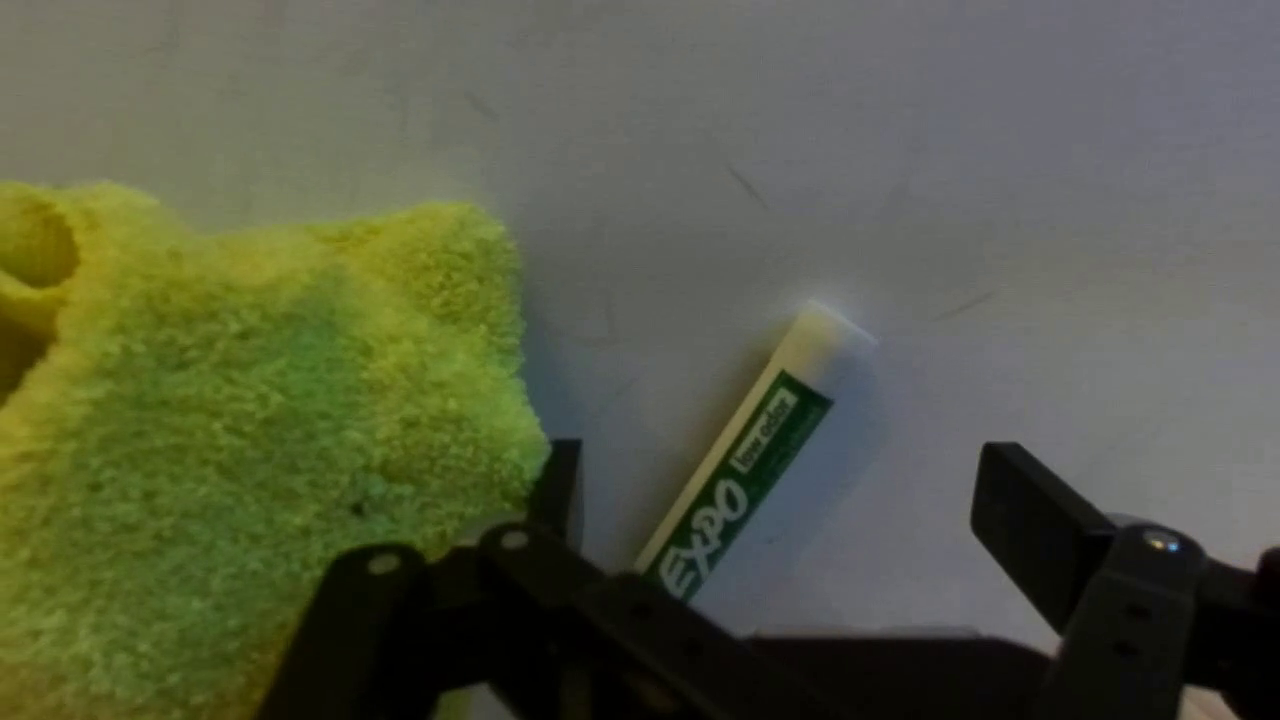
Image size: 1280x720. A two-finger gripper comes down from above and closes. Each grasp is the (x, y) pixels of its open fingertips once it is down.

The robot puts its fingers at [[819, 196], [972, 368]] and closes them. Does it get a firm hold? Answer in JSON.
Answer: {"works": false, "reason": "misses"}

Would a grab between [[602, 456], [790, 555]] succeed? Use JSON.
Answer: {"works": true}

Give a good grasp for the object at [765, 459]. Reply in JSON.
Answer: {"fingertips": [[685, 389], [808, 478]]}

